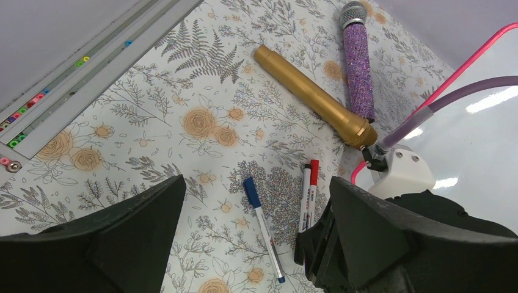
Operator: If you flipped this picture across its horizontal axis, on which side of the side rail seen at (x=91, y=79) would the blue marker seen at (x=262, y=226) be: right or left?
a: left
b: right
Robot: b
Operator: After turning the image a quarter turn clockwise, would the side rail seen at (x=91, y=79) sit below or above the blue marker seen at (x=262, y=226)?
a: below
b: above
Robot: b
